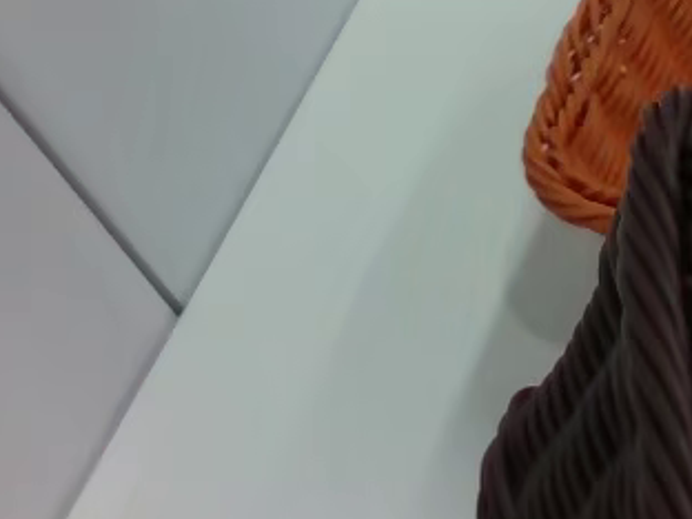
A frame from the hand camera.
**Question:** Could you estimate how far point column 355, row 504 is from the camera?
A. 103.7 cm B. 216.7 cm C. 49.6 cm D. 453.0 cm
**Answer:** C. 49.6 cm

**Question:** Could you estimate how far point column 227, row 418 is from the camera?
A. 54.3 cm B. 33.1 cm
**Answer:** A. 54.3 cm

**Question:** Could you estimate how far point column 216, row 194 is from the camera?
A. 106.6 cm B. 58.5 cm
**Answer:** B. 58.5 cm

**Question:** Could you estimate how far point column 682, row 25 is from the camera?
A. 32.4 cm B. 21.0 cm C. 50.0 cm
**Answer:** C. 50.0 cm

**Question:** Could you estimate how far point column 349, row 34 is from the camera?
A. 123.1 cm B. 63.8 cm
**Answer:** B. 63.8 cm

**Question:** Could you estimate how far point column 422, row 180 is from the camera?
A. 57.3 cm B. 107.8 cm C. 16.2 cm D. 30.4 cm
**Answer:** A. 57.3 cm

